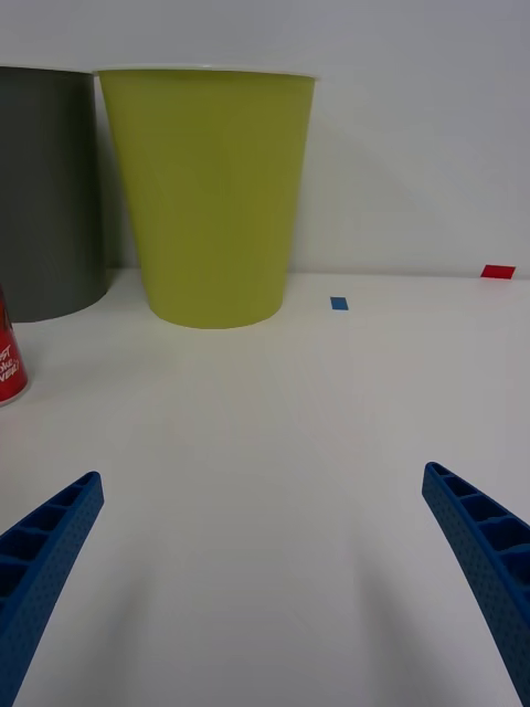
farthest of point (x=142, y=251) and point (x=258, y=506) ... point (x=142, y=251)
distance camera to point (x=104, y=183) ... 532 millimeters
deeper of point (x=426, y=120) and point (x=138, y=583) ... point (x=426, y=120)
